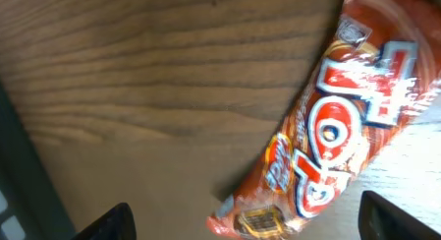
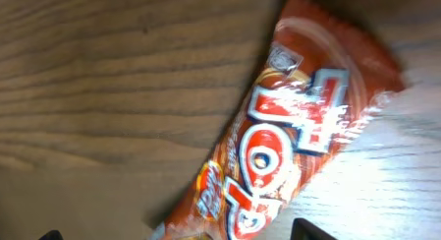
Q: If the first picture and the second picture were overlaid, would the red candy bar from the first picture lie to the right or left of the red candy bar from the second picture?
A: right
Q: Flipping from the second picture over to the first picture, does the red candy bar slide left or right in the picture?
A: right
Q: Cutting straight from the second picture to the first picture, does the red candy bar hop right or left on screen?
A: right
